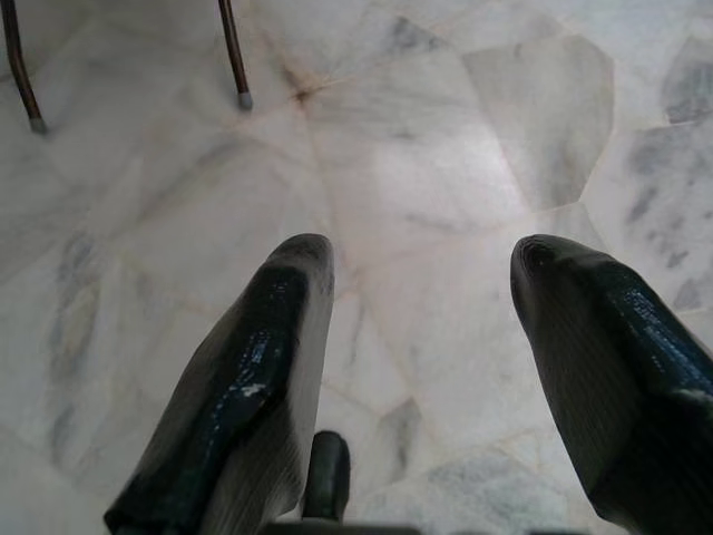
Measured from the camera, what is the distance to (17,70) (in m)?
0.81

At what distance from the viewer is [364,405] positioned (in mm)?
675

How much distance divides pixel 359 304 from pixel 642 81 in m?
0.67

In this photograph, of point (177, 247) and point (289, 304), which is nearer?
point (289, 304)

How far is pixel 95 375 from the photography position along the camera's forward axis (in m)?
0.74

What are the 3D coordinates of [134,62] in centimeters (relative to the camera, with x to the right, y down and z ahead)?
(-42.8, -39.1, 88.8)

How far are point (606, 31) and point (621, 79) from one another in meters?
0.11

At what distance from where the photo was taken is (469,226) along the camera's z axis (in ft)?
2.47

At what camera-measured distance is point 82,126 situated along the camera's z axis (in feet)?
2.84

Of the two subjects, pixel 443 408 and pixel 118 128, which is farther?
pixel 118 128

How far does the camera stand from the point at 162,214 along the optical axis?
0.82 metres

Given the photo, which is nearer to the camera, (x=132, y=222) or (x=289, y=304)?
(x=289, y=304)

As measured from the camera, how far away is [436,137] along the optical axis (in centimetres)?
81.4

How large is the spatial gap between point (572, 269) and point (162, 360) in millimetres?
762

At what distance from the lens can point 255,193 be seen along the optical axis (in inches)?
32.12

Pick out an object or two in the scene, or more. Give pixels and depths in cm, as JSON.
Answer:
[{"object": "table legs", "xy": [234, 56], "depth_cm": 79.9}]

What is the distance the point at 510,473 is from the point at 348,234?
1.429ft

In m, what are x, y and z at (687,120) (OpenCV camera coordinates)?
(0.601, -0.252, 0.801)
